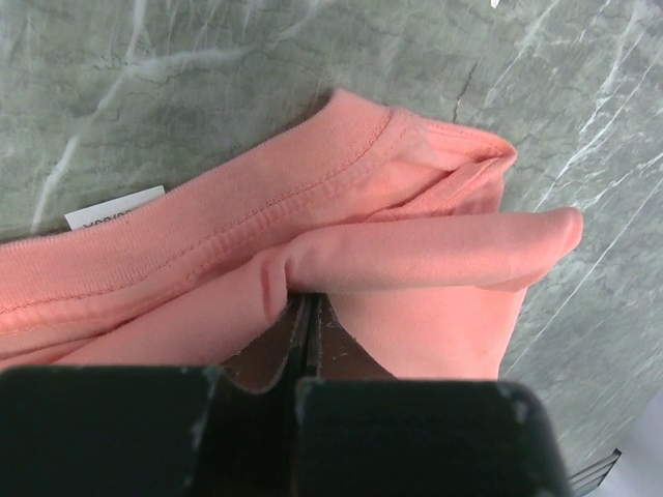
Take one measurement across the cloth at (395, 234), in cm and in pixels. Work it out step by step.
Actual size ~ 15.9 cm
Edge pixels: (91, 226), (578, 239)
Apparent size = sqrt((578 - 91)**2 + (239 - 226)**2) = 487 px
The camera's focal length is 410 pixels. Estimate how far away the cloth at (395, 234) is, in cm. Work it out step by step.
Depth = focal length * actual size / apparent size = 410 * 15.9 / 487 = 13.4 cm
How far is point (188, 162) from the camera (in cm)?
11.4
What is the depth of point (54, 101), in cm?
9.3
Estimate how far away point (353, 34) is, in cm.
12.1
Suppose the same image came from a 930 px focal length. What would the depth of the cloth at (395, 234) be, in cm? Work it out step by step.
Depth = focal length * actual size / apparent size = 930 * 15.9 / 487 = 30.4 cm
